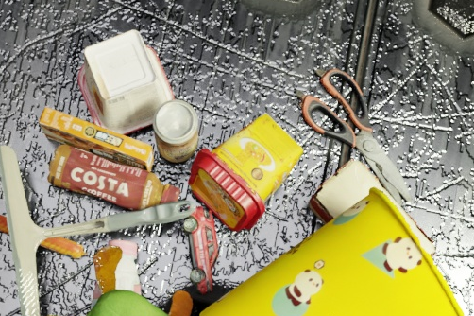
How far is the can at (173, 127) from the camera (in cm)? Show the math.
Endpoints: (176, 99), (176, 163)
True span: about 8.5 cm
Span in pixels = 163 - 99 = 64 px
Focal length: about 870 px
Depth = focal length * true span / span in pixels = 870 * 8.5 / 64 = 115.5 cm
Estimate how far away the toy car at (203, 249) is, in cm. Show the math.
Endpoints: (197, 206), (208, 291)
True span: about 11.5 cm
Span in pixels = sqrt((208 - 197)^2 + (291 - 206)^2) = 86 px
Depth = focal length * true span / span in pixels = 870 * 11.5 / 86 = 116.3 cm
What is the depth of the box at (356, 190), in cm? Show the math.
Endpoints: (350, 160), (431, 254)
True span: about 16.6 cm
Span in pixels = sqrt((431 - 350)^2 + (254 - 160)^2) = 124 px
Depth = focal length * true span / span in pixels = 870 * 16.6 / 124 = 116.5 cm
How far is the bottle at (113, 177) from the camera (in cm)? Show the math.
Endpoints: (51, 159), (176, 200)
True span: about 17.8 cm
Span in pixels = sqrt((176 - 51)^2 + (200 - 159)^2) = 132 px
Depth = focal length * true span / span in pixels = 870 * 17.8 / 132 = 117.3 cm
